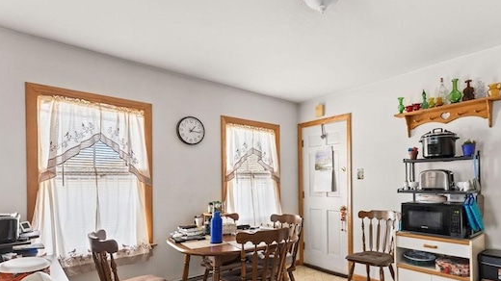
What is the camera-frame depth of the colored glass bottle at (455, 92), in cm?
295.0
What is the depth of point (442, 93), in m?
3.115
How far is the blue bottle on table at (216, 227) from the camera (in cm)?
264.6
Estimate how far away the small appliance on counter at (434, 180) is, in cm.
294.3
